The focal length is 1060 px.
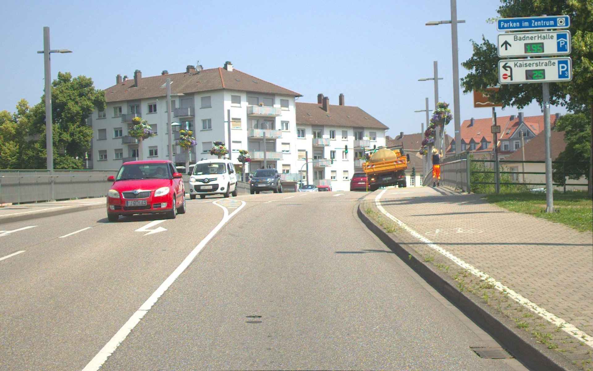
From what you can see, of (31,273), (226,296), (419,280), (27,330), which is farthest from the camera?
(31,273)

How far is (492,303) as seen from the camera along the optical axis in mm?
10364

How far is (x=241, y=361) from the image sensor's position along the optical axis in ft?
27.3

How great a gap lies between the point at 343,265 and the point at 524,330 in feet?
21.9

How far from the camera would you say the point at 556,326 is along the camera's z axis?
8.94 m

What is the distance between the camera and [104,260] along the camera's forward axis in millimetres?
16088

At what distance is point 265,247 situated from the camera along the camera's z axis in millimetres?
18183

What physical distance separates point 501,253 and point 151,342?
7.30 m

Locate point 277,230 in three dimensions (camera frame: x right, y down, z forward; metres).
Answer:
(-0.35, 1.01, 21.89)

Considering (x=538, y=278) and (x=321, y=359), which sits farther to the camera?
(x=538, y=278)

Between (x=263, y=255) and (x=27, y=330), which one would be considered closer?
(x=27, y=330)

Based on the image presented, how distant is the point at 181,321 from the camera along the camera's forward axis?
10141 mm

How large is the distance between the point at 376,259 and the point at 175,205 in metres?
10.6

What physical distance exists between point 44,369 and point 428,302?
501 cm

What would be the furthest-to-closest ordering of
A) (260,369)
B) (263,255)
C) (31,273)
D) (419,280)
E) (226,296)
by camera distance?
(263,255), (31,273), (419,280), (226,296), (260,369)

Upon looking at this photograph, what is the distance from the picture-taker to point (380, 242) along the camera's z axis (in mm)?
19110

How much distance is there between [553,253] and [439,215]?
856 centimetres

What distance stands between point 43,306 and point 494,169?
84.7ft

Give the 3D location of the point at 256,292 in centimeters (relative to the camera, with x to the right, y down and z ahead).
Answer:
(-45, 128, 1233)

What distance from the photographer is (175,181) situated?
26375 millimetres

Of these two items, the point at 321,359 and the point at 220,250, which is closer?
the point at 321,359

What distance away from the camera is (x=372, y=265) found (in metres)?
15.5

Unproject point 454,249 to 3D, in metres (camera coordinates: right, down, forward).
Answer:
(2.42, 1.01, 16.00)
